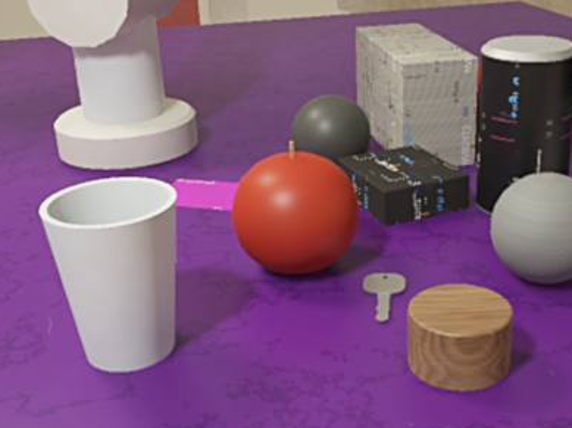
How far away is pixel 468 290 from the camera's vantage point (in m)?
0.426

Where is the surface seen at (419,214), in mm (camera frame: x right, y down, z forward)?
(97, 0, 592)

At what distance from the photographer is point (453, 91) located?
2.182 feet

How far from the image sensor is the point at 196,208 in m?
0.638

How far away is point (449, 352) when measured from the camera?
0.392 meters

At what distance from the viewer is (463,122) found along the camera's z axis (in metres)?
0.677

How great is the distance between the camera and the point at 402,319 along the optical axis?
466 millimetres

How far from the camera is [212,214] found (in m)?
0.626

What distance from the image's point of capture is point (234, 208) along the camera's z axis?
0.511 meters

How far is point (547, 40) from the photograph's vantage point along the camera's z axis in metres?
0.564

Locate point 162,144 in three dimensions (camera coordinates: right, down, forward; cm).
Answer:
(-10.7, -6.0, 72.7)

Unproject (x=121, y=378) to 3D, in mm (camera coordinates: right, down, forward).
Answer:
(-84, 85, 431)
